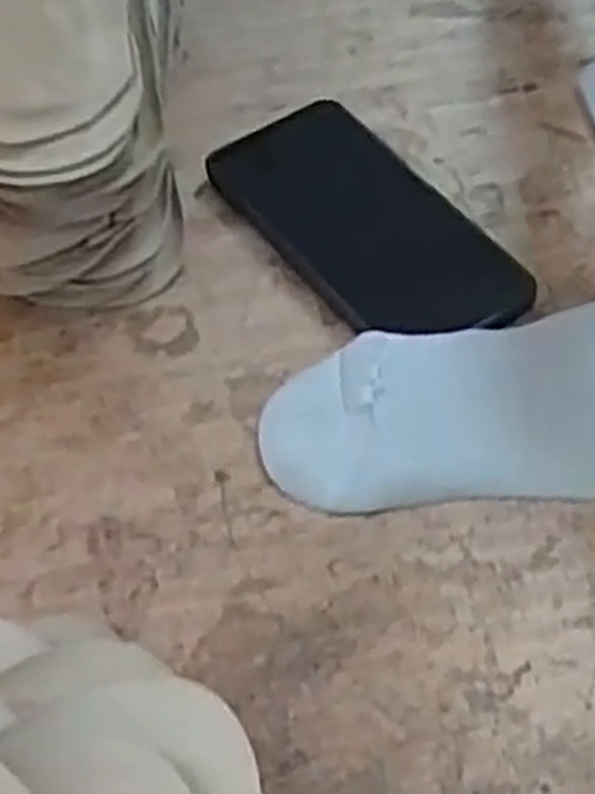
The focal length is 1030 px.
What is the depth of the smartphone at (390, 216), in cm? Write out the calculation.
Edge pixels: (272, 122), (504, 326)
Physical span across the view ≈ 14.2 cm
Span in pixels = √((504 - 272)² + (326 - 122)²) = 309 px
Depth = focal length · physical span / span in pixels = 1030 · 14.2 / 309 = 47.3 cm
